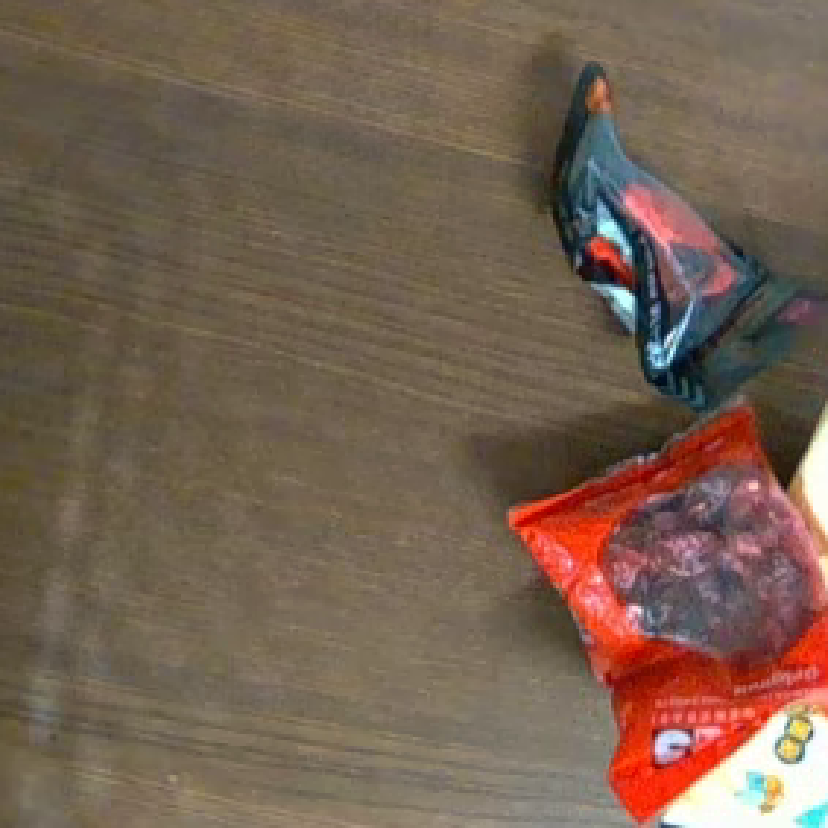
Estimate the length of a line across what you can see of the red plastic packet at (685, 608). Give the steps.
Physical size ≈ 11.3 cm
Edges: (620, 469), (748, 739)
Size in pixels = √((748 − 620)² + (739 − 469)²) = 299 px
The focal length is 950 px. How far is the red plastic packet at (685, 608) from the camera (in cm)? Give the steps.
Depth = focal length × physical size ÷ size in pixels = 950 × 11.3 ÷ 299 = 35.9 cm
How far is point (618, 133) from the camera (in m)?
0.39
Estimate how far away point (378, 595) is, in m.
0.39
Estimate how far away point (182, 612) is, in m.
0.39
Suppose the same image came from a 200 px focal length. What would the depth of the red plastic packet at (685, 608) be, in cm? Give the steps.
Depth = focal length × physical size ÷ size in pixels = 200 × 11.3 ÷ 299 = 7.6 cm
